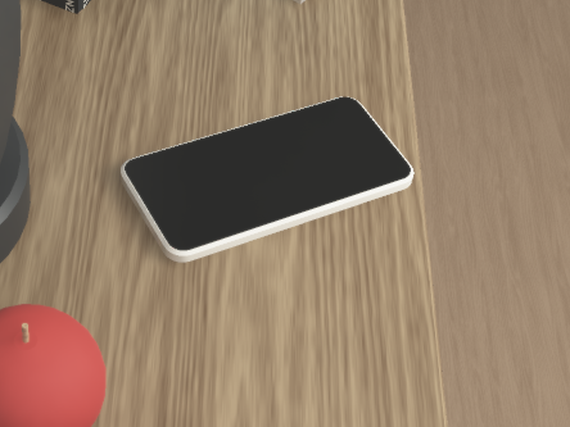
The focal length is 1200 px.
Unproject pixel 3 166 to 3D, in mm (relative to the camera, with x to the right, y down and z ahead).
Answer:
(-136, -23, 572)

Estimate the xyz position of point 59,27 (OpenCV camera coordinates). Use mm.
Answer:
(-132, -109, 696)

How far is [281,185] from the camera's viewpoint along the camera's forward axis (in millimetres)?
624

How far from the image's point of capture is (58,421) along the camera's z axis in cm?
47.5

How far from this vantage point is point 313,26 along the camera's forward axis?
726 millimetres

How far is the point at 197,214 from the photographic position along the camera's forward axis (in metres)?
0.60

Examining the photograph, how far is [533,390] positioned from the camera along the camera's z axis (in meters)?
1.66

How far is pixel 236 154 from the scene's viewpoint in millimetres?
635

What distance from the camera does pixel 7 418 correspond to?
46.9 centimetres

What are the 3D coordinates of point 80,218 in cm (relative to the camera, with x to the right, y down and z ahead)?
(-10.3, 0.3, 60.2)

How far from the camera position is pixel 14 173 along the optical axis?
0.57m

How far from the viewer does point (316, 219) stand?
2.042ft
